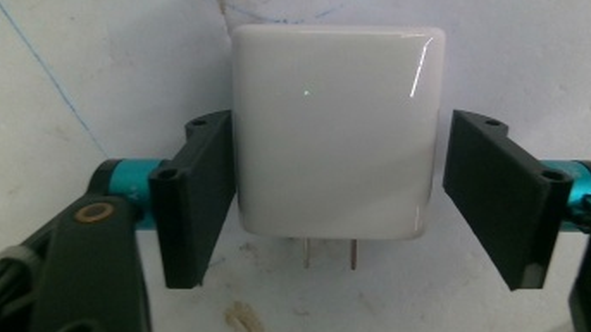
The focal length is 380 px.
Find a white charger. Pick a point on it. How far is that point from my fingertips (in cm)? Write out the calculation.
Where the fingertips would meet: at (342, 140), depth ≈ 11.2 cm
White charger: at (336, 86), depth ≈ 7.4 cm
Ahead = object depth - fingertip depth = 7.4 - 11.2 = -3.8 cm
Right of the fingertips ≈ -0.4 cm
Down from the fingertips ≈ -1.1 cm
Distance = sqrt(ahead^2 + right^2 + down^2) = sqrt((-3.8)^2 + (-0.4)^2 + (-1.1)^2) = 4.0 cm
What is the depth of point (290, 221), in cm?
8.2
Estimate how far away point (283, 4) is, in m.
0.10
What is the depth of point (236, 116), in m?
0.08
